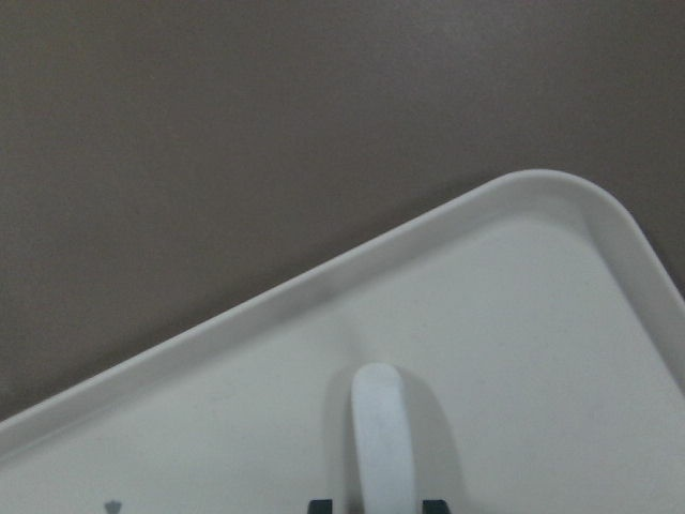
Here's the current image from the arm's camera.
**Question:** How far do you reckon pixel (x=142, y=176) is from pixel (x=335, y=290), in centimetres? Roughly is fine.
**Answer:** ~8 centimetres

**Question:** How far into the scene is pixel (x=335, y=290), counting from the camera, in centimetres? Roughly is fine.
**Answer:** ~17 centimetres

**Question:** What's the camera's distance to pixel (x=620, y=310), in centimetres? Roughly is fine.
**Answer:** ~17 centimetres

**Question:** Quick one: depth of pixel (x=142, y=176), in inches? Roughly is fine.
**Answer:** ~7 inches

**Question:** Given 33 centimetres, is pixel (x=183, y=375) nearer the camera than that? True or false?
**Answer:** true

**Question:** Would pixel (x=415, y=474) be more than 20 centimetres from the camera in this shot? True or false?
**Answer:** false

